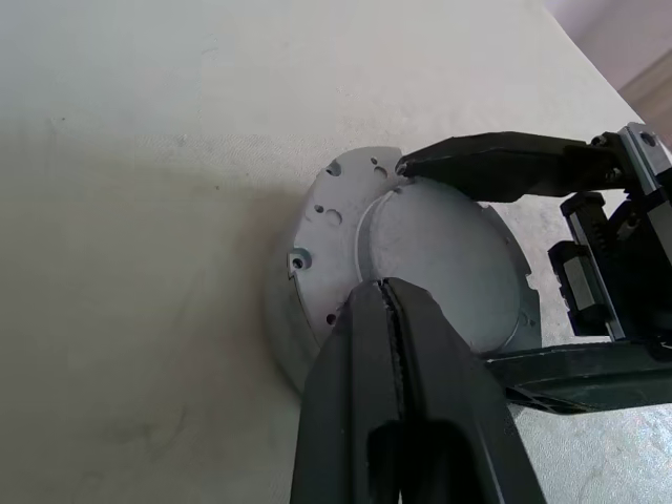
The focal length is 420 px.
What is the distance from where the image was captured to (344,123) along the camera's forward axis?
19.6 cm

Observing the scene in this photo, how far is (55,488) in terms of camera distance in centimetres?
8.6

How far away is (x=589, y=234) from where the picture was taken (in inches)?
5.64

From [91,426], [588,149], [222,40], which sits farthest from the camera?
[222,40]

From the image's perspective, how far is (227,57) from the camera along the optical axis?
7.07 inches

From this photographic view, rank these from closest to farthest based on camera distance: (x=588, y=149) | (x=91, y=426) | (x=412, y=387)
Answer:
(x=412, y=387) < (x=91, y=426) < (x=588, y=149)

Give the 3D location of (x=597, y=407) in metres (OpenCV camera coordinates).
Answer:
(0.065, 0.038, 0.102)

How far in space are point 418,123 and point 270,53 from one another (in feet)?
0.28

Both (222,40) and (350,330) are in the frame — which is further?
(222,40)

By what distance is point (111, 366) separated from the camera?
0.333ft

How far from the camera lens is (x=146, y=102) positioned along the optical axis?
0.15 m

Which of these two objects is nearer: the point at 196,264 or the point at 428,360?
the point at 428,360

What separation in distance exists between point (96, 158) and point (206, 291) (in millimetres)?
55

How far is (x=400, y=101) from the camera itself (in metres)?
0.23

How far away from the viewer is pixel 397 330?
0.08m

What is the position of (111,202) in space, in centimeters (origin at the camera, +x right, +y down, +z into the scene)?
(-6.7, -1.6, 12.2)

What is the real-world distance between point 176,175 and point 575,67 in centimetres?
46.6

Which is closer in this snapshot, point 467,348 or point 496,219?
point 467,348

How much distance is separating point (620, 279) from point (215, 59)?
0.17 metres

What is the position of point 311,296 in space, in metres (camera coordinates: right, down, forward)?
(-0.006, 0.010, 0.098)

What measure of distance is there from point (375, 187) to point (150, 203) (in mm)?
70

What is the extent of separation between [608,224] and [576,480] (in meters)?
0.10

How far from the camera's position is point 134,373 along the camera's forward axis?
0.10 m
